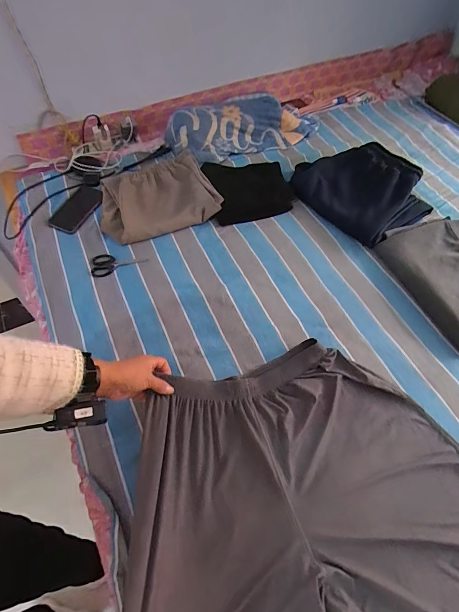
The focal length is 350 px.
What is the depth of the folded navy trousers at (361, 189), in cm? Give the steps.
Edges: (305, 204), (422, 169)
Actual size: about 33.2 cm
Apparent size = sqrt((422 - 305)^2 + (204 - 169)^2) = 122 px
Depth = focal length * actual size / apparent size = 350 * 33.2 / 122 = 95.2 cm
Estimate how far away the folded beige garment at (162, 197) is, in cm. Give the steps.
Edges: (101, 228), (214, 187)
Actual size: about 31.6 cm
Apparent size = sqrt((214 - 101)^2 + (228 - 187)^2) = 120 px
Depth = focal length * actual size / apparent size = 350 * 31.6 / 120 = 92.2 cm
